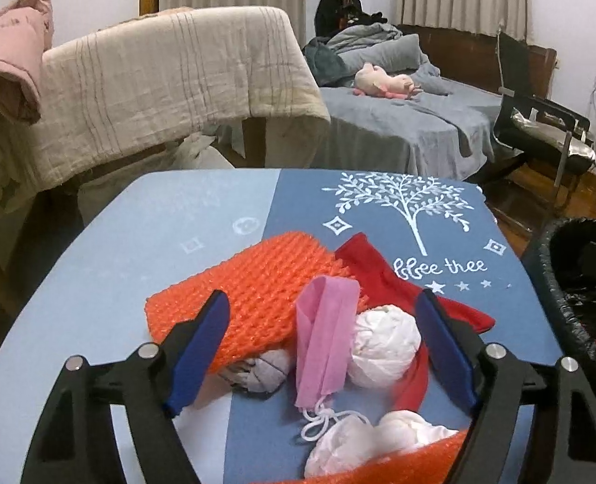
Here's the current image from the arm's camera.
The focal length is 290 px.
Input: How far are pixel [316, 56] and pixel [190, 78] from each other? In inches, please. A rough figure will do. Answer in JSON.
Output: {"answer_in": 50}
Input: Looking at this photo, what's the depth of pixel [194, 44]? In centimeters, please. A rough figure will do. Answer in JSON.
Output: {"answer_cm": 44}
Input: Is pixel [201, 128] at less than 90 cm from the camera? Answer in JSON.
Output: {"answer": true}
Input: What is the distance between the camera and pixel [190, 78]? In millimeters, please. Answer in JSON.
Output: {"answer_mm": 480}
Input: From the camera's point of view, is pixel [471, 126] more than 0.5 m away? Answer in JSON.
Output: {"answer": true}
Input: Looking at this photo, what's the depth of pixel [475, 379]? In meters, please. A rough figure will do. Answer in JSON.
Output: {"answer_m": 0.06}
